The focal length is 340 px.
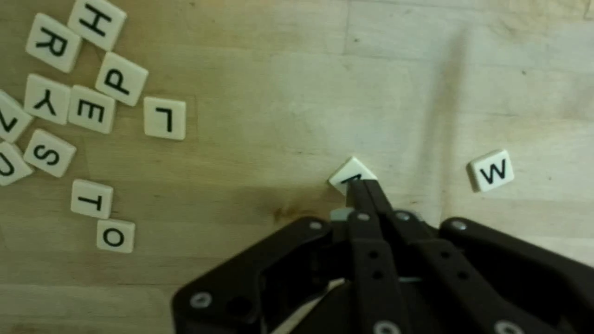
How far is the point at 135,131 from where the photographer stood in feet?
0.55

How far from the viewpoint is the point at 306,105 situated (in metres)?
0.17

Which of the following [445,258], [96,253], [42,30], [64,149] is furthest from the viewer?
[96,253]

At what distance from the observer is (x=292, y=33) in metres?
0.15

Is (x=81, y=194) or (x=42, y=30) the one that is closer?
(x=42, y=30)

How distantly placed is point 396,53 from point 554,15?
0.07 m

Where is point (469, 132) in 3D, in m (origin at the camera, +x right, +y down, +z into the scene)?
(0.088, -0.018, 0.176)

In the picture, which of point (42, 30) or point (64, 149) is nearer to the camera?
point (42, 30)

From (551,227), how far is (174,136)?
218mm

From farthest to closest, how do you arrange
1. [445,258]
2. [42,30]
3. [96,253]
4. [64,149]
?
[96,253], [64,149], [42,30], [445,258]

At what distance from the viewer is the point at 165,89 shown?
0.530 ft

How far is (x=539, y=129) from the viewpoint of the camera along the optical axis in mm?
177

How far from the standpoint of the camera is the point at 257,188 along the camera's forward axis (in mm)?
183

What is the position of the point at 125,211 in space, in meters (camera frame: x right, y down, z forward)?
(-0.094, 0.023, 0.185)

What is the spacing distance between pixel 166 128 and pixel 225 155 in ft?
0.10

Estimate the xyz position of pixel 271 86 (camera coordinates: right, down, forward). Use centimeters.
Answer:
(-1.4, -4.0, 16.3)

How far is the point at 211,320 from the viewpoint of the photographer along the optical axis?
0.08 m

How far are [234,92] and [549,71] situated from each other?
15.4cm

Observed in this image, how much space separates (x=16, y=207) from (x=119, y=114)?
0.08 meters

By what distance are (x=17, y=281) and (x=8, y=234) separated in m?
0.03

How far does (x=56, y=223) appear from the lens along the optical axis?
0.19 m

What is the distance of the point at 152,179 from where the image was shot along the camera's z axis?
7.03 inches
